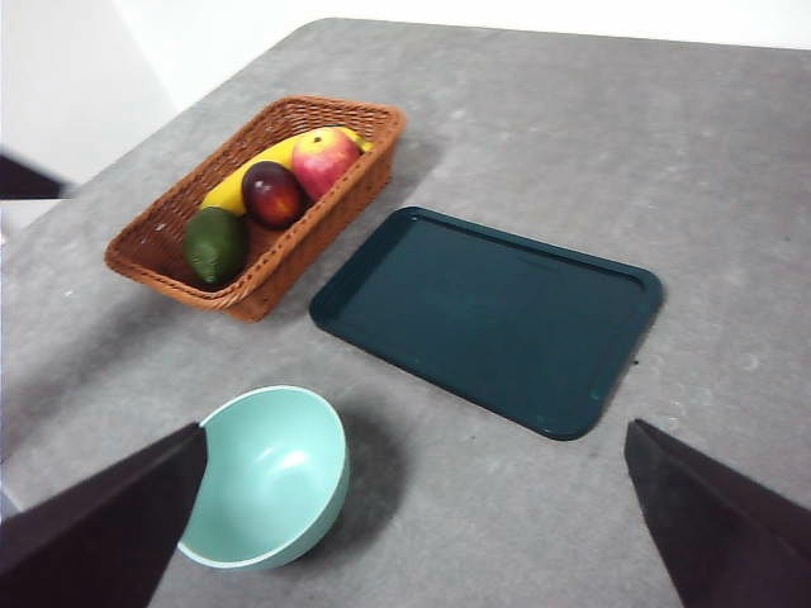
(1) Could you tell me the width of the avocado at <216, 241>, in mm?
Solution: I'd estimate 57 millimeters.
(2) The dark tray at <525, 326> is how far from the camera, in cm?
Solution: It's roughly 44.8 centimeters from the lens.
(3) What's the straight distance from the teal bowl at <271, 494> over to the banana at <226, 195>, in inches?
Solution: Somewhere around 12.4 inches.
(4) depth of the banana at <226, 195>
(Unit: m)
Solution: 0.581 meters.
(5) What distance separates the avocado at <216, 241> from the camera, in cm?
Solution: 51.9 centimeters.
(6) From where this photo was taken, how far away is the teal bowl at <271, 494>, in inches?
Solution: 15.9 inches from the camera.
